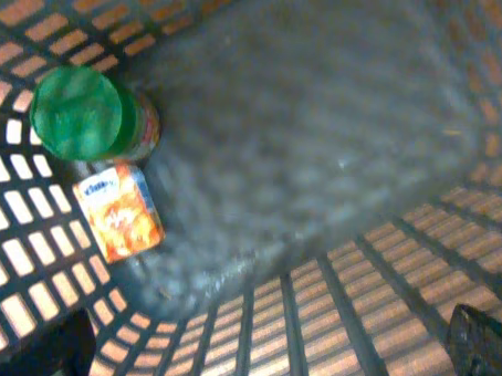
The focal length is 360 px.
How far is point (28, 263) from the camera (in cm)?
24.9
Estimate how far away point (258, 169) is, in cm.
32.8
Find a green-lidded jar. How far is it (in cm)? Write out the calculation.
Location: (94, 121)
Edges: (95, 71), (95, 159)
Size in pixels = 159 - 71 = 88 px
True size ~ 6.0 cm
Distance from the camera = focal length * true size / size in pixels = 360 * 6.0 / 88 = 24.5 cm
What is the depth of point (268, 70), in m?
0.32
